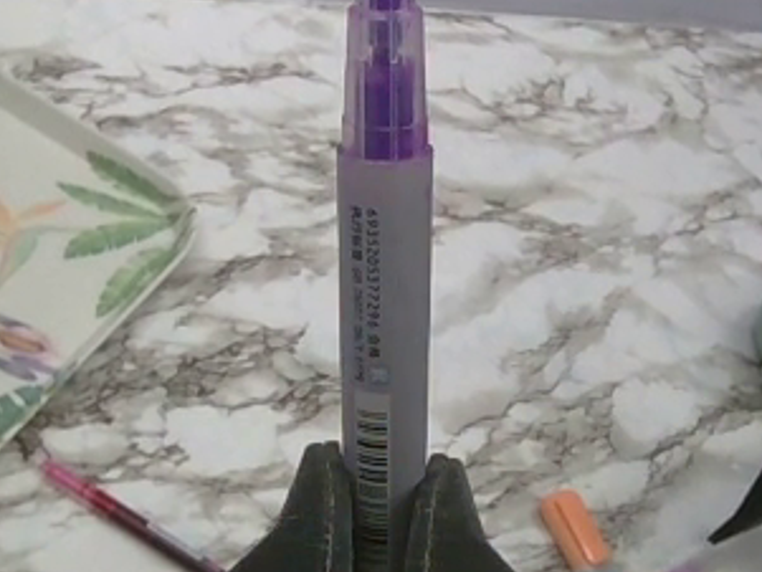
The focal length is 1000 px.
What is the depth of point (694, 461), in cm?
60.8
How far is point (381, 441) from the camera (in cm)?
12.5
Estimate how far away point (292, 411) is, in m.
0.529
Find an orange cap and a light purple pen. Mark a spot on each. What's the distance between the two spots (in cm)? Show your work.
Orange cap: at (568, 517), depth ≈ 53.1 cm
Light purple pen: at (386, 163), depth ≈ 10.9 cm
Offset across the image ≈ 12.8 cm
Depth offset = 53.1 - 10.9 = 42.2 cm
Distance = √(offset across the image² + depth offset²) = √(12.8² + 42.2²) = 44.1 cm
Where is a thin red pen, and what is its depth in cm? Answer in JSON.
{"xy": [67, 479], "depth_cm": 45.9}
